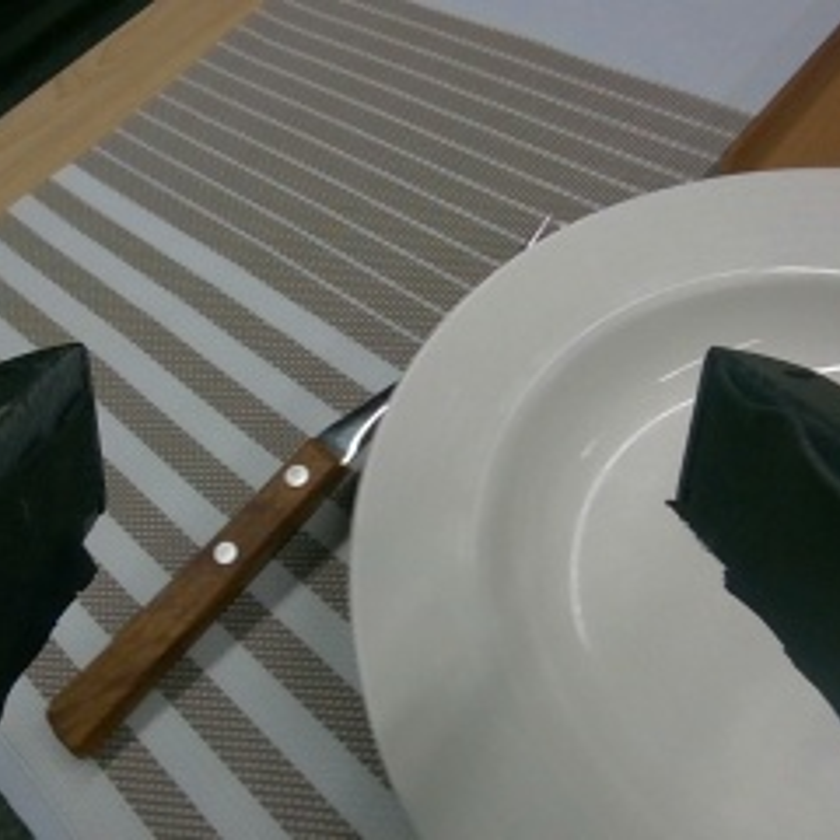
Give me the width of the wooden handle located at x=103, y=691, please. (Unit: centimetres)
1.4 centimetres
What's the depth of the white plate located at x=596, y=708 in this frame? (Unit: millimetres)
169 millimetres
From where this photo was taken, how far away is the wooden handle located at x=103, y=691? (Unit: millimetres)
188 millimetres
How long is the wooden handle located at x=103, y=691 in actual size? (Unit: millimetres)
97 millimetres
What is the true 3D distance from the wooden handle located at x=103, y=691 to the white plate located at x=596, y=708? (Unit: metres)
0.118 metres
